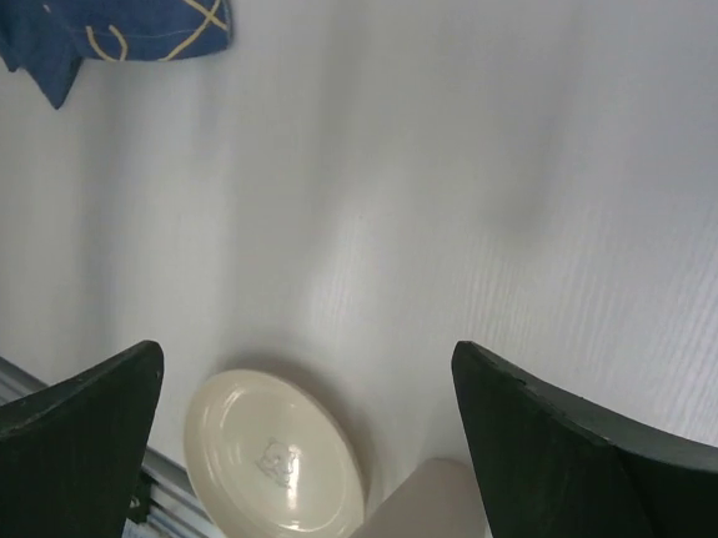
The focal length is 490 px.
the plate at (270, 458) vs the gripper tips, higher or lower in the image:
Lower.
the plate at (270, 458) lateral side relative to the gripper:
Left.
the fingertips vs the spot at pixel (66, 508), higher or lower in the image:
Higher.
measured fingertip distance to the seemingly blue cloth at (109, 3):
40.7 cm.
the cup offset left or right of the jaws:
6.8 cm right.
